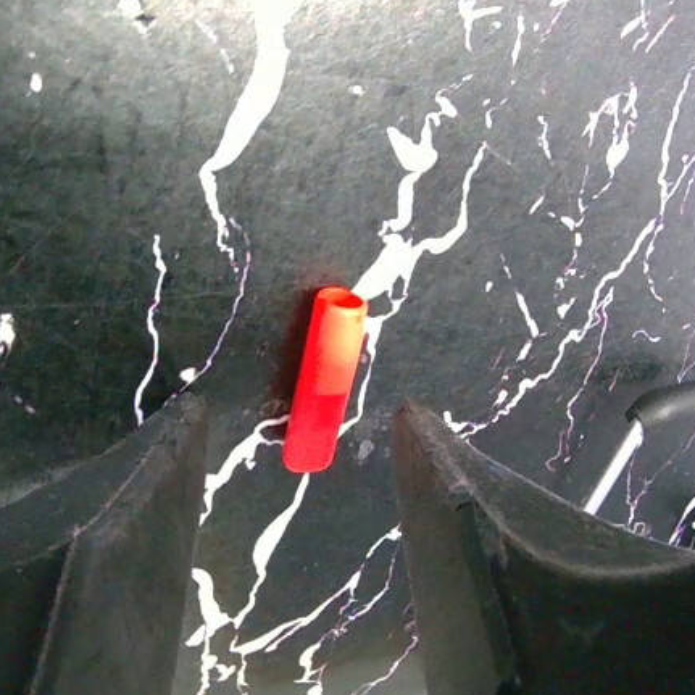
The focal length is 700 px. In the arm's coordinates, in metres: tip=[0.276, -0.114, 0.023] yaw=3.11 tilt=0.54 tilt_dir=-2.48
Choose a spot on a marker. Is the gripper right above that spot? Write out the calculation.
Marker: at (336, 334)
Going straight down, the gripper lands at: (286, 394)
Error right in the picture ≈ 0.010 m
Error up in the picture ≈ 0.015 m
Picture right, in the arm's axes = (cos(yaw), sin(yaw)) = (cos(3.11), sin(3.11)) = (-1.000, 0.032)
Picture up, in the arm's axes = (-sin(yaw), cos(yaw)) = (-0.032, -1.000)
Move = error right × picture right + error up × picture up = 0.010 × (-1.000, 0.032) + 0.015 × (-0.032, -1.000) = (-0.010, -0.015) m
Goal = tip + move = (0.276, -0.114) + (-0.010, -0.015) = (0.266, -0.129) m
Distance to move = √((-0.010)² + (-0.015)²) = 0.018 m
Lined up (within 0.02 m)? 0.018 < 0.02, so yes
